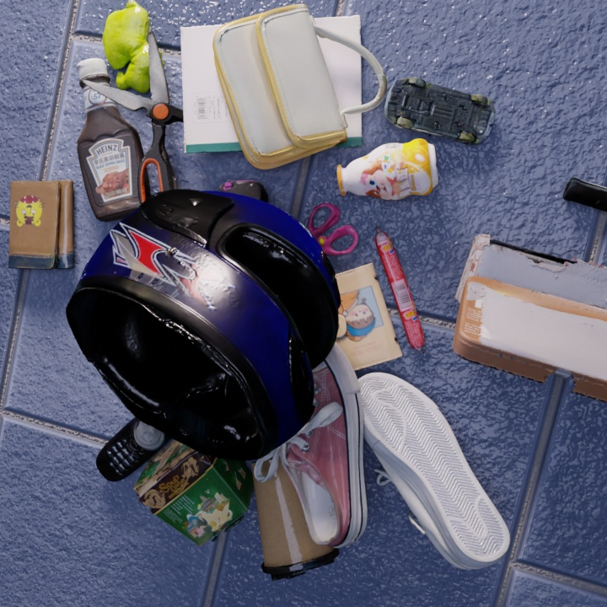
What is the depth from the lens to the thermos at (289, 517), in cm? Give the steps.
Edge pixels: (254, 478), (313, 568)
Actual size across the line of sight ≈ 12.7 cm
Apparent size = √((313 - 254)² + (568 - 478)²) = 108 px
Focal length ≈ 770 px
Depth = focal length × actual size / apparent size = 770 × 12.7 / 108 = 90.5 cm
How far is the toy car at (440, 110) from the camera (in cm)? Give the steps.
Edge pixels: (388, 97), (491, 125)
Actual size across the line of sight ≈ 11.8 cm
Apparent size = √((491 - 388)² + (125 - 97)²) = 107 px
Depth = focal length × actual size / apparent size = 770 × 11.8 / 107 = 84.9 cm
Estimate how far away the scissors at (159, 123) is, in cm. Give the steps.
Edge pixels: (81, 76), (143, 202)
Actual size across the line of sight ≈ 16.8 cm
Apparent size = √((143 - 81)² + (202 - 76)²) = 140 px
Depth = focal length × actual size / apparent size = 770 × 16.8 / 140 = 92.4 cm
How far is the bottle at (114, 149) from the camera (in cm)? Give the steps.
Edge pixels: (86, 59), (125, 215)
Actual size across the line of sight ≈ 19.9 cm
Apparent size = √((125 - 86)² + (215 - 59)²) = 161 px
Depth = focal length × actual size / apparent size = 770 × 19.9 / 161 = 95.2 cm
